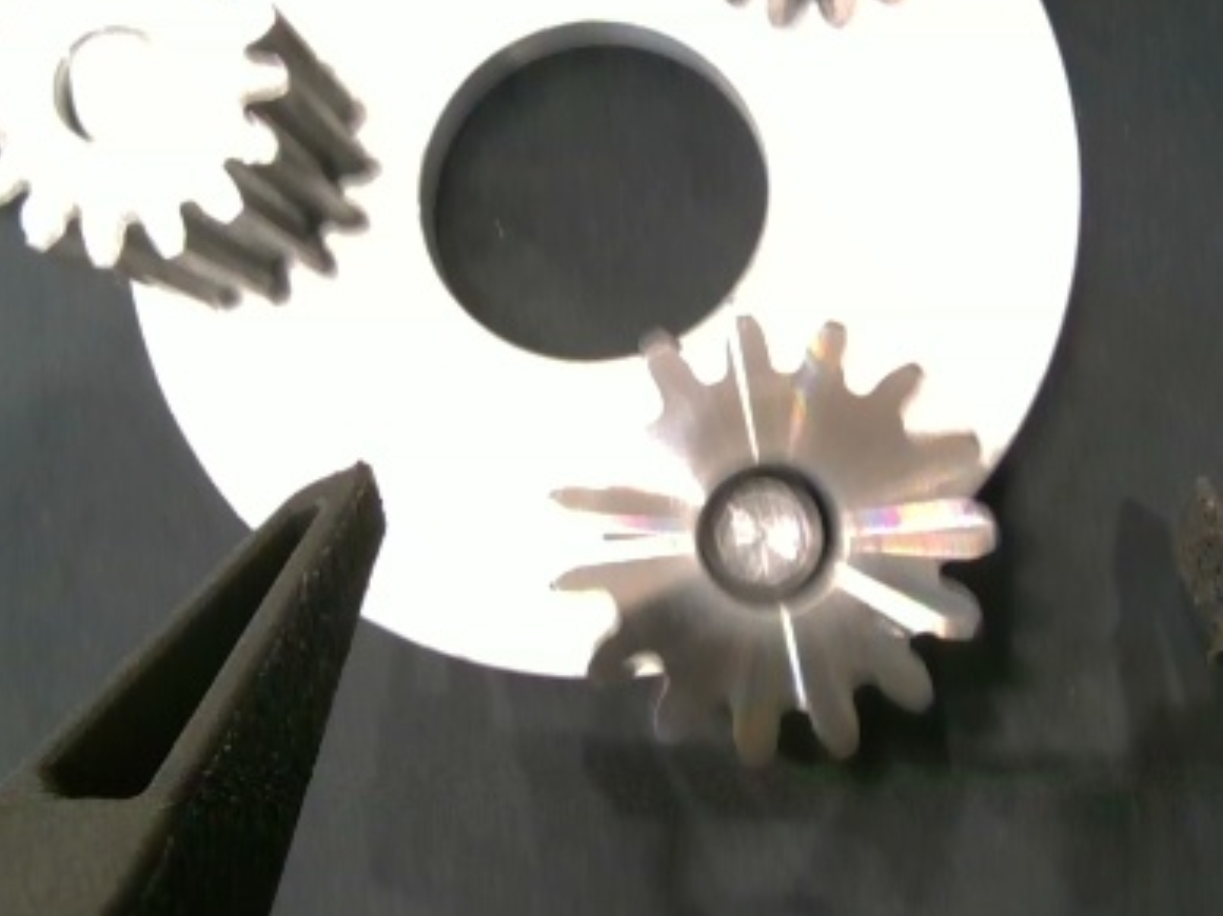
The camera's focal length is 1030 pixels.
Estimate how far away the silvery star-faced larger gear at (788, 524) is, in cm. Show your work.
Physical size ≈ 4.5 cm
Endpoints: (662, 738), (867, 392)
Size in pixels = sqrt((867 - 662)^2 + (738 - 392)^2) = 402 px
Depth = focal length * physical size / size in pixels = 1030 * 4.5 / 402 = 11.5 cm
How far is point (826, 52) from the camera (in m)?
0.14
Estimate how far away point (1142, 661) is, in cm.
15.3
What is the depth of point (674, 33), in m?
0.15
